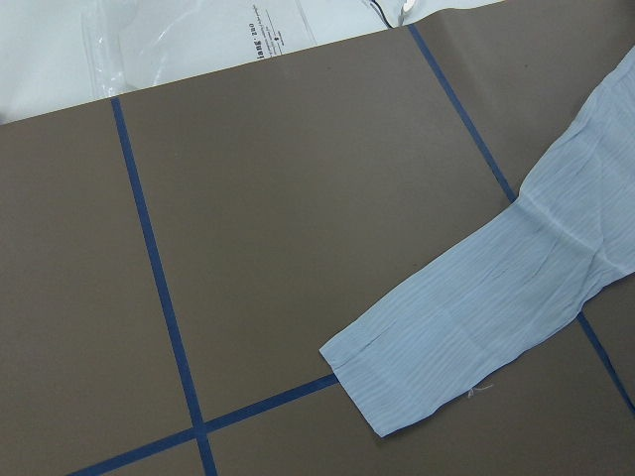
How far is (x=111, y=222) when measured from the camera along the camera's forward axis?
0.499 metres

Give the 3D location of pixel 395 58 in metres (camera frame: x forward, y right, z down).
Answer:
(0.607, 0.102, -0.240)

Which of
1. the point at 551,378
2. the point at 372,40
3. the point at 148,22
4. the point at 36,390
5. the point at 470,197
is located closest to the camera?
the point at 36,390

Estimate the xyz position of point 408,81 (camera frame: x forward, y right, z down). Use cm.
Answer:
(59.3, 11.6, -20.4)

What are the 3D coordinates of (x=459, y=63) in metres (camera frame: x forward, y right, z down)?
(0.609, 0.187, -0.233)

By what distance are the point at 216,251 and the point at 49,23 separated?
0.520m

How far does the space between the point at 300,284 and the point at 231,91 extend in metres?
0.262

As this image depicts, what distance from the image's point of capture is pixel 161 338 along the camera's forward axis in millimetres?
456

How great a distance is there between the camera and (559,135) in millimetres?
574

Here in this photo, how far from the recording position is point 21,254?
480 millimetres

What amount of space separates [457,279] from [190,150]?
0.335 meters

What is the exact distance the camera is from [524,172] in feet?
1.809

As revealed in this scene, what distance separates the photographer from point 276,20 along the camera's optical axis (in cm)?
74.6

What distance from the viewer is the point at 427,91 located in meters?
0.588

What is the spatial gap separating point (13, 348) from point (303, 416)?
0.287m

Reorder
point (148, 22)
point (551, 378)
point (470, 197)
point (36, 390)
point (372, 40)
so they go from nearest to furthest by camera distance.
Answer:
point (36, 390)
point (551, 378)
point (470, 197)
point (372, 40)
point (148, 22)

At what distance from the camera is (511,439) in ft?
1.436

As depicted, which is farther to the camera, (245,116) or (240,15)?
(240,15)

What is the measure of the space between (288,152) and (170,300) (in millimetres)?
215

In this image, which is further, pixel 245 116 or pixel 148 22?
pixel 148 22

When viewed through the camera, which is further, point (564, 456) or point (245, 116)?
point (245, 116)

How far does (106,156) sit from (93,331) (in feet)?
0.664

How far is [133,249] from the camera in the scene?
0.489 metres
